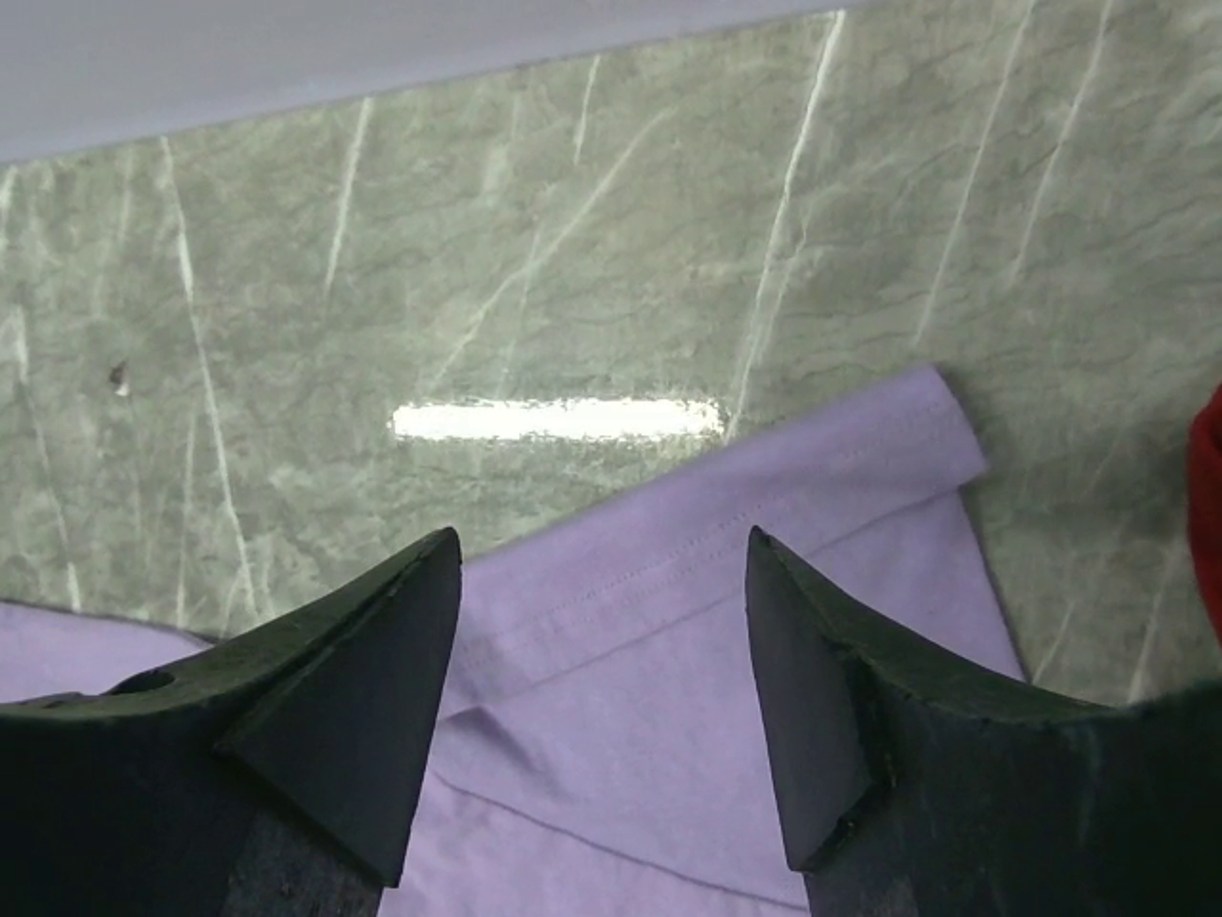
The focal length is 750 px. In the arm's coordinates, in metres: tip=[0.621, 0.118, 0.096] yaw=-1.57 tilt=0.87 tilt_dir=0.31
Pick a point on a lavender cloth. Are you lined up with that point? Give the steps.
Lavender cloth: at (596, 784)
Going straight down, the gripper lands at: (699, 502)
Error right in the picture ≈ -0.034 m
Error up in the picture ≈ -0.093 m
Picture right, in the arm's axes = (cos(yaw), sin(yaw)) = (cos(-1.57), sin(-1.57)) = (0.001, -1.000)
Picture up, in the arm's axes = (-sin(yaw), cos(yaw)) = (1.000, 0.001)
Move = error right × picture right + error up × picture up = -0.034 × (0.001, -1.000) + (-0.093) × (1.000, 0.001) = (-0.093, 0.034) m
New position = tip + move = (0.621, 0.118) + (-0.093, 0.034) = (0.528, 0.152) m
Distance to move = √((-0.093)² + 0.034²) = 0.099 m
Lined up (within 0.02 m)? 0.099 ≥ 0.02, so no
